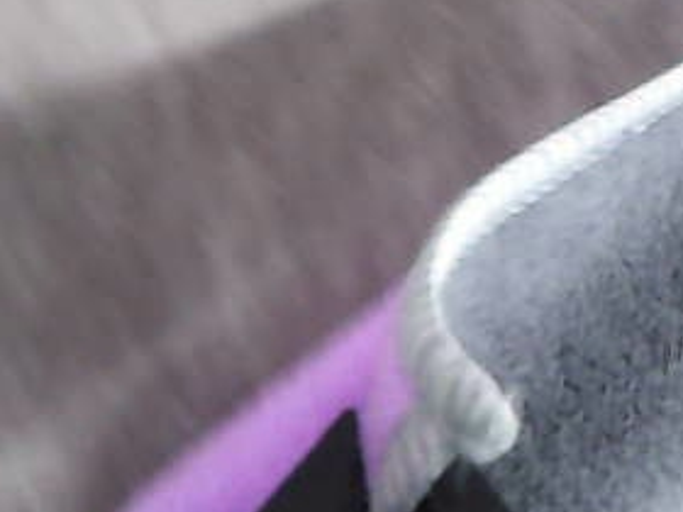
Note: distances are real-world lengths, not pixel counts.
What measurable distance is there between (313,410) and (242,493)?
1.6 centimetres

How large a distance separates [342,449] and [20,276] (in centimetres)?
5.6

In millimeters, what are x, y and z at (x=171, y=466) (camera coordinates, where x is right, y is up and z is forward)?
(-24, -30, 160)

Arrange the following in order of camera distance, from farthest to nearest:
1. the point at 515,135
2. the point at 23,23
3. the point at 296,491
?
the point at 515,135, the point at 23,23, the point at 296,491

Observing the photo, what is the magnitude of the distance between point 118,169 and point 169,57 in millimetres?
18

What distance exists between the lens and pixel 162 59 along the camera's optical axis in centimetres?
15.6

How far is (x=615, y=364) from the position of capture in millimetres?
204

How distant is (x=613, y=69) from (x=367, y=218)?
0.207 feet

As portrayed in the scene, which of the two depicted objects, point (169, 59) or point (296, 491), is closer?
point (296, 491)

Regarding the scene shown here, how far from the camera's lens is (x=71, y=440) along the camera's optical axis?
152mm

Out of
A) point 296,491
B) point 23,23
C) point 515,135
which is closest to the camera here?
point 296,491

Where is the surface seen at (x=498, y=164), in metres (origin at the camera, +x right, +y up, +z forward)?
(0.027, 0.016, 0.191)

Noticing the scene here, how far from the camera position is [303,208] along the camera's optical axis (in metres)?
0.17

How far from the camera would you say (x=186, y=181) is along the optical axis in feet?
0.52

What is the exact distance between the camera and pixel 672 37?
215 mm

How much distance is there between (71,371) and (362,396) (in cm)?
4.6

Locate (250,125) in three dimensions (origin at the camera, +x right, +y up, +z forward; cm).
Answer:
(-1.4, 1.9, 16.4)

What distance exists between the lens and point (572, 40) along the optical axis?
20.0 cm

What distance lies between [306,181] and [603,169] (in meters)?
0.06

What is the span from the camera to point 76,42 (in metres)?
0.15

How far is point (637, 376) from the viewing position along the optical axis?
0.21m

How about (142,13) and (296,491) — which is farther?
(142,13)

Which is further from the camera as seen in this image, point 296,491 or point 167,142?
point 167,142
